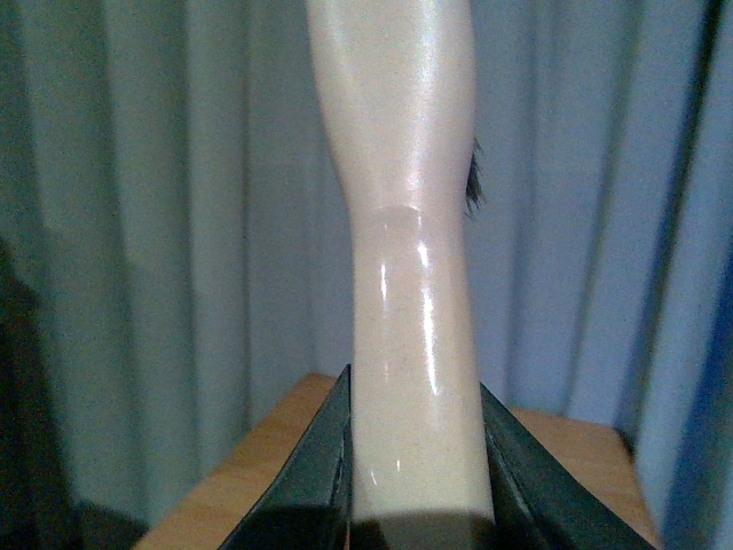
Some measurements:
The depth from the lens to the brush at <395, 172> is 8.8 centimeters.
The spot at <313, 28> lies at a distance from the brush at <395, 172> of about 4.3 centimeters.
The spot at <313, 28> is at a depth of 10.3 centimeters.
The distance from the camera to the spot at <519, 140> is 58.3 centimeters.
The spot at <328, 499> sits 6.4 centimeters from the camera.
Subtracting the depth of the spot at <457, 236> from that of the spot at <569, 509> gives -2.6 centimeters.
